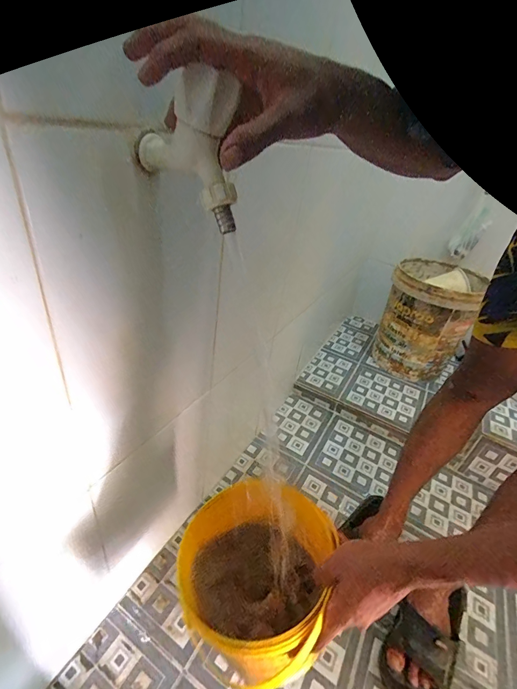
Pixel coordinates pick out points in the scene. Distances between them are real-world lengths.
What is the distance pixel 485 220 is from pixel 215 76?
48.52 inches

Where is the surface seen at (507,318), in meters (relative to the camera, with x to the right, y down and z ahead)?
(0.414, -0.042, 0.549)

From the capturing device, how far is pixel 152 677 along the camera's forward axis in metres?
0.541

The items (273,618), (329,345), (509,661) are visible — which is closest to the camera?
(273,618)

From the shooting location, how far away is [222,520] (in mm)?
472

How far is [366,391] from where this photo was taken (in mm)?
1116

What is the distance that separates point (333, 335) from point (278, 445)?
0.582 m

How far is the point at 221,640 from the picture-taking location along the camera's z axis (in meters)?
0.329

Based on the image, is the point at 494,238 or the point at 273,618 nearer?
the point at 273,618

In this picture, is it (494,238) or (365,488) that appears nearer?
(365,488)

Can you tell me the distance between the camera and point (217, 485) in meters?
0.832

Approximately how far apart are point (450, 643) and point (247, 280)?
742 mm

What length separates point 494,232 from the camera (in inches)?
44.06

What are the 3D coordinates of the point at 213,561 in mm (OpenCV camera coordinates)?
(-60, 289, 441)

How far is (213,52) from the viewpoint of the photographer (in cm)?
21.6

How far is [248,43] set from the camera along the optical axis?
228 millimetres

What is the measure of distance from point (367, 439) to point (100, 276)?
912mm

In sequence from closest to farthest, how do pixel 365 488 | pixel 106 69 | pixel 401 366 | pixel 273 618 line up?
pixel 106 69
pixel 273 618
pixel 365 488
pixel 401 366

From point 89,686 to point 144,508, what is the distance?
0.282 m

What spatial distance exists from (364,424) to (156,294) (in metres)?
0.842

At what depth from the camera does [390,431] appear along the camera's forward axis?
101.6 centimetres

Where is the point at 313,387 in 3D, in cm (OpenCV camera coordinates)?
(18.7, 14.7, 112.3)
